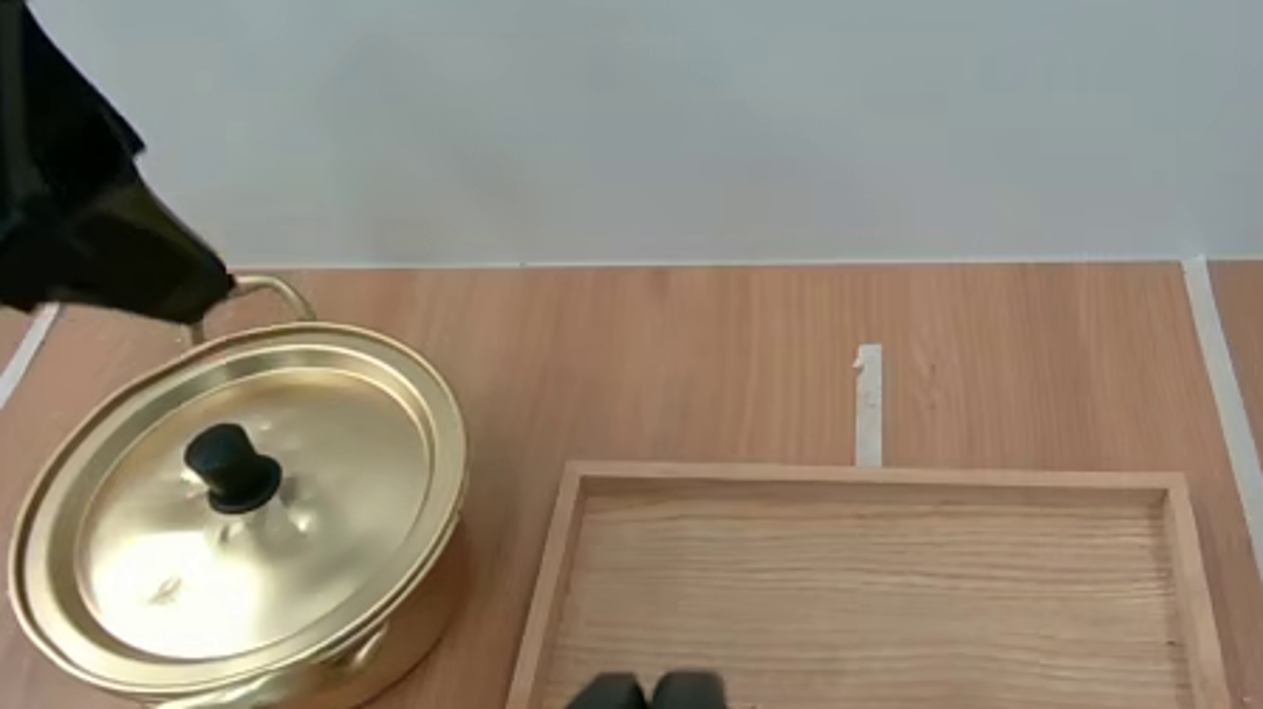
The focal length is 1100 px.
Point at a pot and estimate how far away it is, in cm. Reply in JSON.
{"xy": [238, 552], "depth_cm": 39.7}
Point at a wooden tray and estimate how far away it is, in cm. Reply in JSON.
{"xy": [967, 662], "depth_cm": 41.9}
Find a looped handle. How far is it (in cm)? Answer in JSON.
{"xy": [306, 312], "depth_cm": 48.2}
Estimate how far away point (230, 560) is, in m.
0.395
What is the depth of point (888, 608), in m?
0.437
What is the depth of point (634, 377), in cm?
53.7
